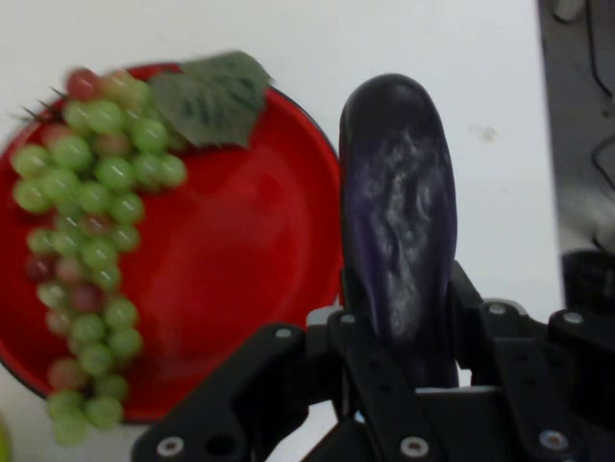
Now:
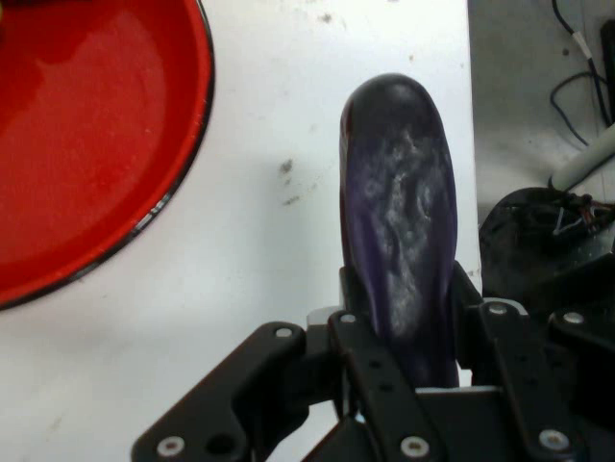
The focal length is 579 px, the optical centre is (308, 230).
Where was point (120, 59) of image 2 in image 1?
[264, 190]
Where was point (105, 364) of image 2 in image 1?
out of view
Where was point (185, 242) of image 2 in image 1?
hidden
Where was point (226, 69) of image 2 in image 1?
hidden
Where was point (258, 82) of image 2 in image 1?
hidden
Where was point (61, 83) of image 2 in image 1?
[219, 211]
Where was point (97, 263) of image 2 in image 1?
hidden
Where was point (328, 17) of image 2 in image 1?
hidden
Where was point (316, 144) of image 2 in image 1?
hidden
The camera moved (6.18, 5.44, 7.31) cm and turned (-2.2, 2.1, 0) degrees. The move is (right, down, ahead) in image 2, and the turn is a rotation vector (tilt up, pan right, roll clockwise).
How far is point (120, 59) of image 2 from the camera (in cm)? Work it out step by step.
Same point in image 1: (264, 190)
Lens distortion: small
With the camera's turn undone = (264, 190) rotated by (2.2, -2.1, 0) degrees = (242, 167)
Disparity in x = 242 - 120 = 122 px
Pixels from centre = 242 - 308 = -66 px
Depth = (focal length · move right - pixels from centre · move ahead) / disparity = (579 · 6.18 - (-66) · 7.31) / 122 = (3578.22 - (-482.46)) / 122 = 4060.68 / 122 = 33.3 cm
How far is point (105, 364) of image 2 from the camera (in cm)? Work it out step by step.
Same point in image 1: out of view, so can't triangulate
Depth ≈ 29.0 cm
